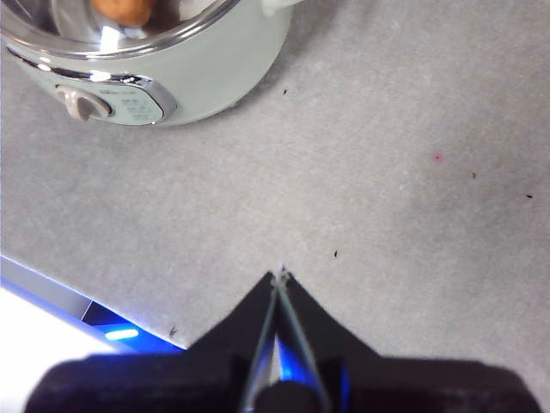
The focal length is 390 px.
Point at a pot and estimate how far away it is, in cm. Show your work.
Position in the image: (171, 73)
Opposite edges: (19, 63), (272, 63)
Size in the image = 272 - 19 = 253 px
Real size ≈ 19.7 cm
Distance from the camera = focal length · real size / size in the image = 390 · 19.7 / 253 = 30.4 cm
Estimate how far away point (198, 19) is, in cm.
25.2
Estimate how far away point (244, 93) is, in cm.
35.7
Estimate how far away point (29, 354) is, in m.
0.351
